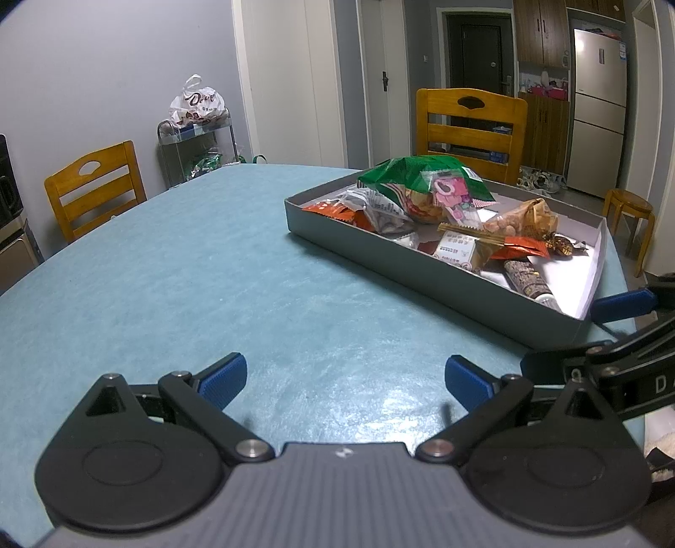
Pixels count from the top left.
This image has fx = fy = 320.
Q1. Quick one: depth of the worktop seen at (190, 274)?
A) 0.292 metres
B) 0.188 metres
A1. A

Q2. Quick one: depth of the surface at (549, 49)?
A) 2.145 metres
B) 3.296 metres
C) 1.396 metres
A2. A

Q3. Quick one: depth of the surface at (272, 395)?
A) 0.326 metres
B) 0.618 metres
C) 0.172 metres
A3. C

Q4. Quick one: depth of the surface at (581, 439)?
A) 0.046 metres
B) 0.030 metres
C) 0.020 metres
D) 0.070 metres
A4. A

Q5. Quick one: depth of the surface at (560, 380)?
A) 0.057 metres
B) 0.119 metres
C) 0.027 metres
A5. B

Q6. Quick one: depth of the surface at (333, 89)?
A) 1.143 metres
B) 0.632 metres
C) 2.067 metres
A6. C

